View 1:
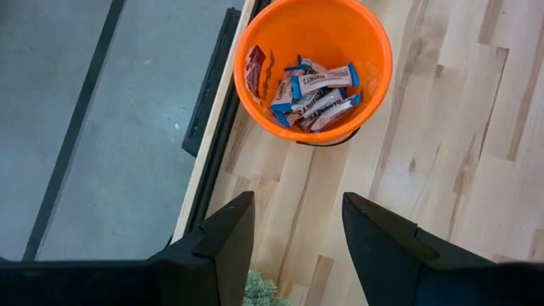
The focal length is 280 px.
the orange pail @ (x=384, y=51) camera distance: 28 centimeters
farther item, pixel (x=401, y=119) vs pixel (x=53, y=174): Pixel (x=53, y=174)
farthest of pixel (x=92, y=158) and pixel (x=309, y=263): Pixel (x=92, y=158)
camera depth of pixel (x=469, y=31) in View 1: 40 centimeters
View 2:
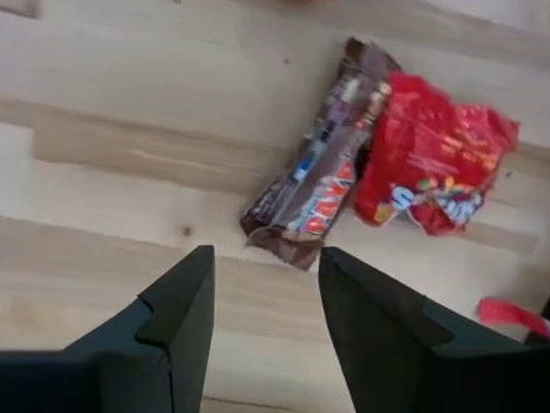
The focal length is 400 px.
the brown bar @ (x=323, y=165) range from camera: 16 centimeters
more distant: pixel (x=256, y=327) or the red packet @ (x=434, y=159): Pixel (x=256, y=327)
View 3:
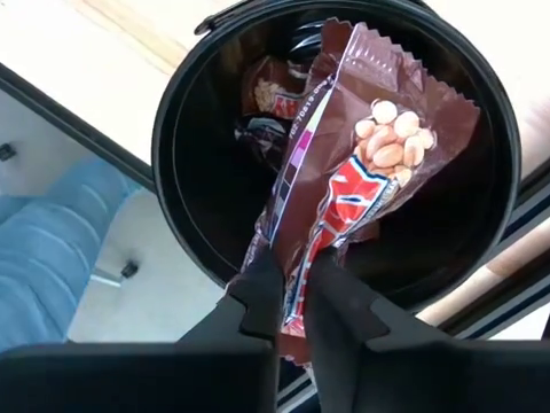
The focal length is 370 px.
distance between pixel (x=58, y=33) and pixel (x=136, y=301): 140 centimeters
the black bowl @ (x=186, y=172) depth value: 18 centimeters
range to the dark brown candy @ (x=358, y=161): 9 centimeters
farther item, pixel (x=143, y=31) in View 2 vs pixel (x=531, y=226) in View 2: Pixel (x=531, y=226) in View 2
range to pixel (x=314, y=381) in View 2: 24 centimeters
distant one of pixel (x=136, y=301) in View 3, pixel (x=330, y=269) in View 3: Pixel (x=136, y=301) in View 3
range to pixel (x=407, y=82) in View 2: 16 centimeters
